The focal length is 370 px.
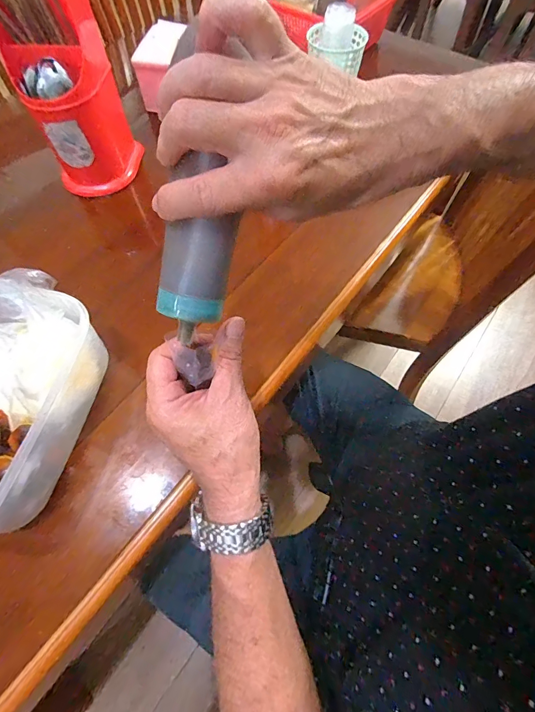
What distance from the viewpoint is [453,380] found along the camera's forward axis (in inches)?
49.09

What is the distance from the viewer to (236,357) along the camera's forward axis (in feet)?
0.931

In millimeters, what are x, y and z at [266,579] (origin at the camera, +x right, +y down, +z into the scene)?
(-1, 161, 296)

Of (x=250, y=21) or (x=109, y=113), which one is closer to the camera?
(x=250, y=21)

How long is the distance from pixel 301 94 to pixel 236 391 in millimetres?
195

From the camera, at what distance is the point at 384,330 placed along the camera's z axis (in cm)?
80.4

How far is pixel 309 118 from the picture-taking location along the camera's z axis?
6.84 inches

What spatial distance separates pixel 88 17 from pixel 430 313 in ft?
2.562

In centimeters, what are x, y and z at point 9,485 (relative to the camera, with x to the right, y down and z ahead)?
(-22.1, 10.8, 33.3)

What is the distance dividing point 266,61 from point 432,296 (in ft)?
2.505

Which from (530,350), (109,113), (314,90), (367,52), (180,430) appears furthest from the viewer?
(530,350)

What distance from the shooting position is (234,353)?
0.933 feet

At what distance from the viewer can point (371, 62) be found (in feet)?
2.553

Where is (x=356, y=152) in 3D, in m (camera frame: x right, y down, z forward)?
(0.048, -0.109, 0.188)

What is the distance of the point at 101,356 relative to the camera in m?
0.423

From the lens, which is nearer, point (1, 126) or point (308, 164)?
point (308, 164)

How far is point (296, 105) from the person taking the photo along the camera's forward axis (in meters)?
0.170

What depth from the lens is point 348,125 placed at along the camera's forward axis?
0.181 metres

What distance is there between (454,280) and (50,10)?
0.852 metres

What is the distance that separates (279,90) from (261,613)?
324mm

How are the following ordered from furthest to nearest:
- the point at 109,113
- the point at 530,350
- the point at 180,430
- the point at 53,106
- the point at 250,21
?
the point at 530,350 → the point at 109,113 → the point at 53,106 → the point at 180,430 → the point at 250,21

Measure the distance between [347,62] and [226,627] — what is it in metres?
0.729

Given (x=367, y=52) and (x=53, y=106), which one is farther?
(x=367, y=52)
